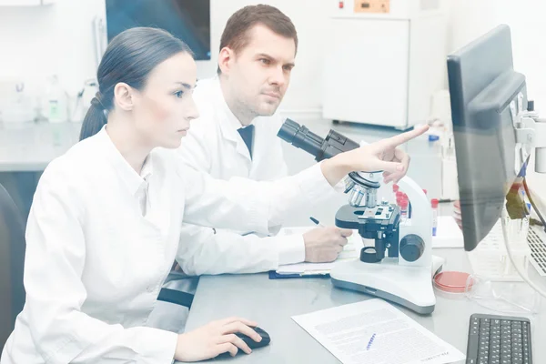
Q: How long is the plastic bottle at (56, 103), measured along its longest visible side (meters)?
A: 0.168 m.
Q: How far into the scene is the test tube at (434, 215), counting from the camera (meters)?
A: 2.533 m.
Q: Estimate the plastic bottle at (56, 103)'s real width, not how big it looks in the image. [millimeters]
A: 72 mm.
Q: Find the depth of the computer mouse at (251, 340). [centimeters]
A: 200.1 cm.
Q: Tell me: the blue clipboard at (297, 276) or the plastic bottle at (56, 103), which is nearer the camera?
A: The blue clipboard.
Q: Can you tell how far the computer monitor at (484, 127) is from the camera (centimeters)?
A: 187.0 cm.
